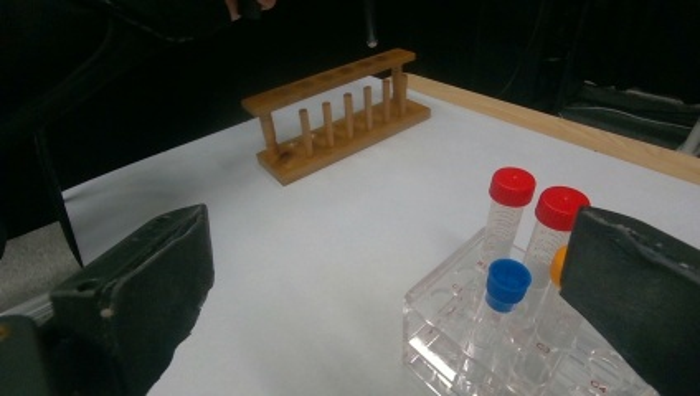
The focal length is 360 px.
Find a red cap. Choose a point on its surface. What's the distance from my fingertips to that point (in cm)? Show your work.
Where the fingertips would meet: pixel (377, 218), depth ~ 11.2 cm
Red cap: pixel (510, 190), depth ~ 17.6 cm
Forward = object depth - fingertip depth = 17.6 - 11.2 = 6.4 cm
Right of the fingertips ~ 7.0 cm
Down from the fingertips ~ -1.0 cm
Straight-line distance = sqrt(forward**2 + right**2 + down**2) = sqrt(6.4**2 + 7.0**2 + (-1.0)**2) = 9.5 cm
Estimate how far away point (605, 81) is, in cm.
189.0
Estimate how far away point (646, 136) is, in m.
1.52
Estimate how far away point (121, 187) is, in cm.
43.5
